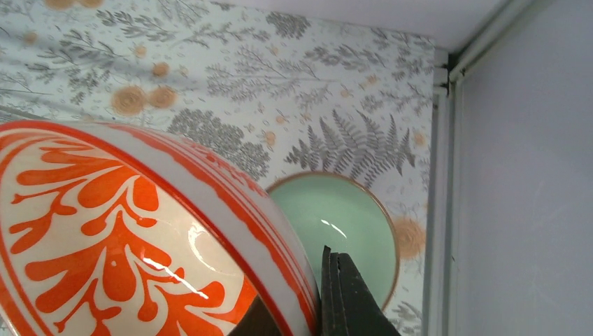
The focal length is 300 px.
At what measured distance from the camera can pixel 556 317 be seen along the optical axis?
224 millimetres

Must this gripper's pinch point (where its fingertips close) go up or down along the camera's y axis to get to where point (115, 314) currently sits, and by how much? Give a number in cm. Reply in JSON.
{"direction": "down", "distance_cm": 2.4}

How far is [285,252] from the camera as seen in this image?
0.229ft

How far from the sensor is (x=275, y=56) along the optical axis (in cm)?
38.6

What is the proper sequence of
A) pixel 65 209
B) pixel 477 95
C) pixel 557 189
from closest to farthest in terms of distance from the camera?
pixel 65 209, pixel 557 189, pixel 477 95

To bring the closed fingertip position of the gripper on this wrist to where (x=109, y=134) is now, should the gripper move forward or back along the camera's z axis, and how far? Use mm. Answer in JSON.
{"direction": "back", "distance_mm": 29}

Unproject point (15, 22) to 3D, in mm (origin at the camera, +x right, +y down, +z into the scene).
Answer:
(-358, -188, 379)

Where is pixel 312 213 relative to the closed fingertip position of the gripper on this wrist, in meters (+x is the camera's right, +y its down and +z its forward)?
(0.010, 0.003, 0.161)

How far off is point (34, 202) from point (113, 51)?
351 mm

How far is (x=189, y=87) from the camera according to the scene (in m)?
0.370

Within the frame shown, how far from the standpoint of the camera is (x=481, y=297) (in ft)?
1.006

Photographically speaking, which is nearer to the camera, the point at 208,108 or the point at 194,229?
the point at 194,229

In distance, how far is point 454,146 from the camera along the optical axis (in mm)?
377

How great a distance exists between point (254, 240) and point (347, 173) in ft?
0.980

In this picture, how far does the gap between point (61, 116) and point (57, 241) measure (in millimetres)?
325

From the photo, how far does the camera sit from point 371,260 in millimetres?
233

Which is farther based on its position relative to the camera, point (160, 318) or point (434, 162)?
point (434, 162)

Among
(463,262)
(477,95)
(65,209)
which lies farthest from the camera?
(477,95)

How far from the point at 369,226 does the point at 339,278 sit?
17.1 cm

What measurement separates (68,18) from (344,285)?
1.619ft

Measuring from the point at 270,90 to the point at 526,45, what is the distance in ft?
0.899

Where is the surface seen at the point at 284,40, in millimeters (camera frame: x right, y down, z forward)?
(-17, -170, 392)

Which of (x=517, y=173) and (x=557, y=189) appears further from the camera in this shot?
(x=517, y=173)

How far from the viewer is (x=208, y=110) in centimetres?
36.5

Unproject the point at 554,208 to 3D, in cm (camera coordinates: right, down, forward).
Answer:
(20.6, 3.1, 23.8)

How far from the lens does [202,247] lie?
12.3cm

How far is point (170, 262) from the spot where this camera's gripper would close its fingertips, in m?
0.063
